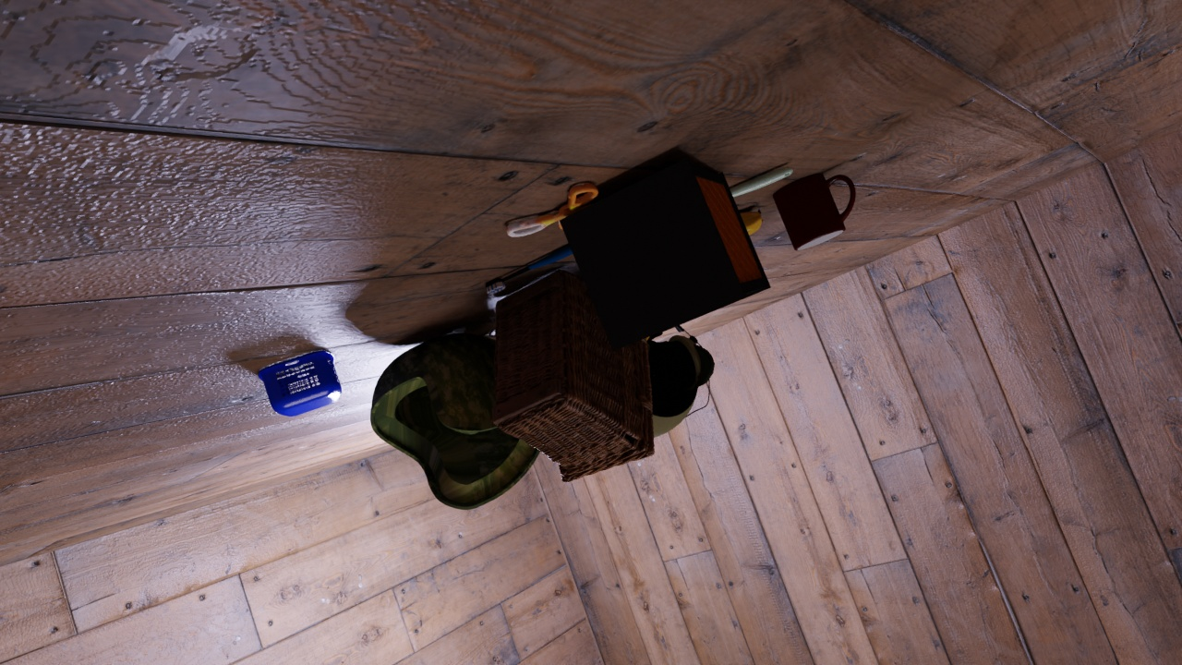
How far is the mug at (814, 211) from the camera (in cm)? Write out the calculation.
Edges: (781, 219), (856, 188)
Actual span ≈ 11.0 cm
Span in the image = √((856 - 781)² + (219 - 188)²) = 81 px
Focal length ≈ 850 px
Depth = focal length · actual span / span in the image = 850 · 11.0 / 81 = 115.4 cm
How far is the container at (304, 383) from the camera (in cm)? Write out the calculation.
Edges: (267, 394), (336, 372)
Actual span ≈ 9.6 cm
Span in the image = √((336 - 267)² + (394 - 372)²) = 72 px
Depth = focal length · actual span / span in the image = 850 · 9.6 / 72 = 113.3 cm
